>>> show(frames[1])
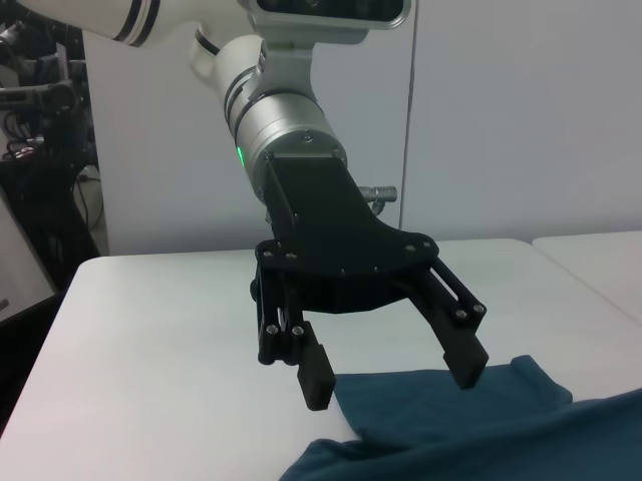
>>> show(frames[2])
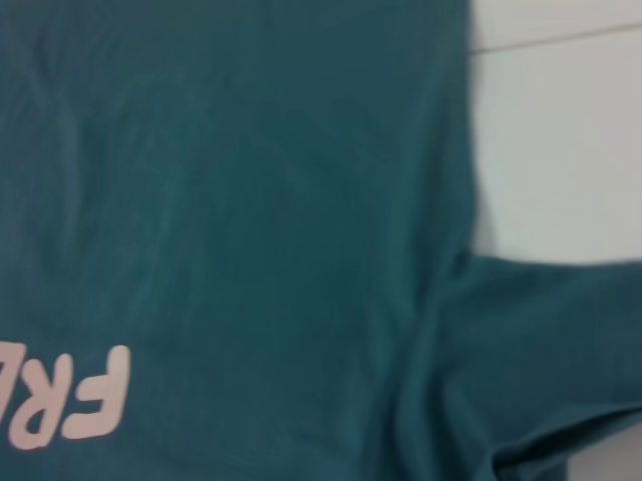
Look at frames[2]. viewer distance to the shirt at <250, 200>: 35.2 centimeters
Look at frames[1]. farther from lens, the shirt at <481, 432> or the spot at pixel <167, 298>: the spot at pixel <167, 298>
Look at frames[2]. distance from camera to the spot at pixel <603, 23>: 33.2 centimeters
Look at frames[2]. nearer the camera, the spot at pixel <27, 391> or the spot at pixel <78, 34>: the spot at pixel <27, 391>
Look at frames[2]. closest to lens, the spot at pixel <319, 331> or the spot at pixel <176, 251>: the spot at pixel <319, 331>
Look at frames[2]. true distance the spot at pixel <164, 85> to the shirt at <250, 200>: 14.2 centimeters
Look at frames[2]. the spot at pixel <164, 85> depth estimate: 43.6 centimeters
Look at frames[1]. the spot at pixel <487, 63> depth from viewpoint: 78.1 centimeters
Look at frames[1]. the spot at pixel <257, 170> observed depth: 32.9 centimeters
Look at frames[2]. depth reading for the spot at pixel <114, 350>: 33.0 centimeters
